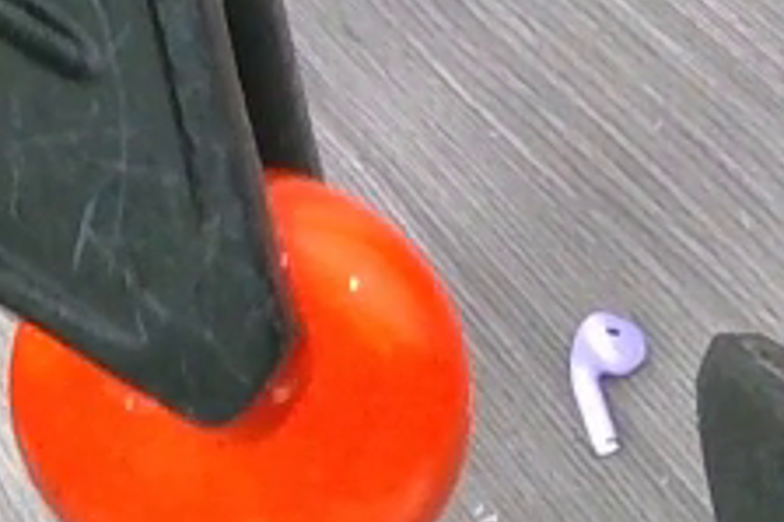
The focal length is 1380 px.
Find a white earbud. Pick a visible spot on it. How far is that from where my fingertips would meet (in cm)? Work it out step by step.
Where the fingertips would meet: pixel (311, 363), depth ~ 14.9 cm
White earbud: pixel (610, 341), depth ~ 31.8 cm
Forward = object depth - fingertip depth = 31.8 - 14.9 = 16.9 cm
Right of the fingertips ~ 6.7 cm
Down from the fingertips ~ 1.5 cm
Total distance = sqrt(forward**2 + right**2 + down**2) = sqrt(16.9**2 + 6.7**2 + 1.5**2) = 18.2 cm
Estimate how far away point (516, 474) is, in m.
0.32
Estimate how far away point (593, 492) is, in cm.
31.1
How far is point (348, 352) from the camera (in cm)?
13.3
